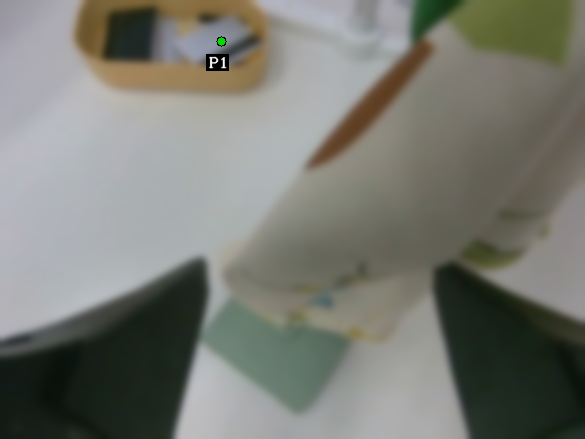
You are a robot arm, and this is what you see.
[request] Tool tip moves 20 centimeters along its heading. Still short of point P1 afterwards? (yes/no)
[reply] Yes.
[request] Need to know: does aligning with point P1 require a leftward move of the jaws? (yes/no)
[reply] Yes.
